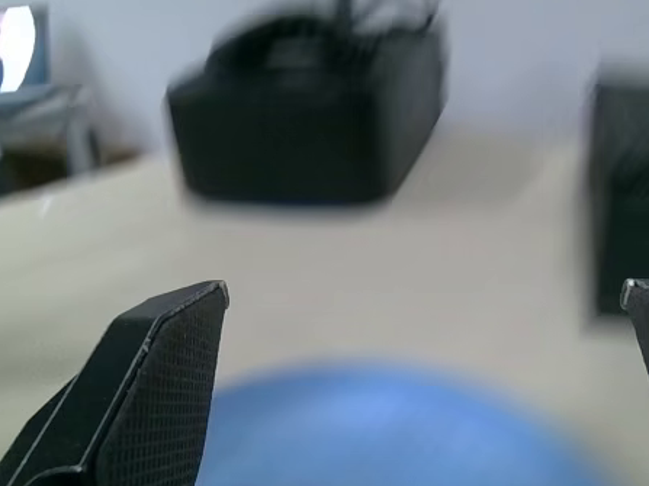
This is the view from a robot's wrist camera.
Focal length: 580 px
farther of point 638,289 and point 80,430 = point 638,289
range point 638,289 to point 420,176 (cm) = 45.9
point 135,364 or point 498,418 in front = point 135,364
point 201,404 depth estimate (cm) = 8.8
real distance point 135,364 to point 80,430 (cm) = 1.0
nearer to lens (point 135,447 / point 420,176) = point 135,447
